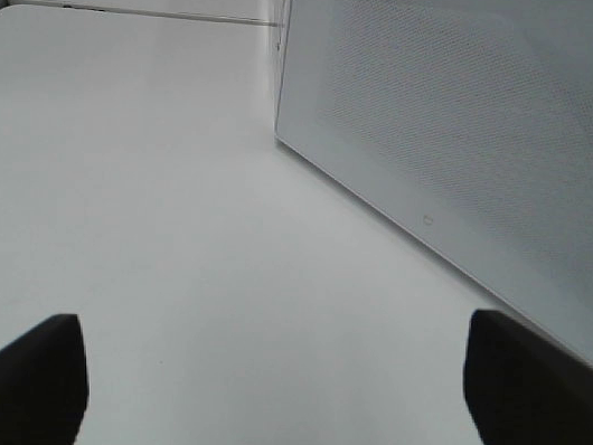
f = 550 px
**Straight-line distance, the spot at pixel 424,253 to the spot at pixel 574,9? Answer in meters. Tell me briefly.**
0.225 metres

**what's the real distance the spot at pixel 111,282 to the spot at pixel 263,283
Answer in meters. Tell me briefly.**
About 0.110 metres, straight-line.

**Guess how far the spot at pixel 574,9 is from the lens. Answer in meters. Tell me briefly.**
Looks like 0.250 metres.

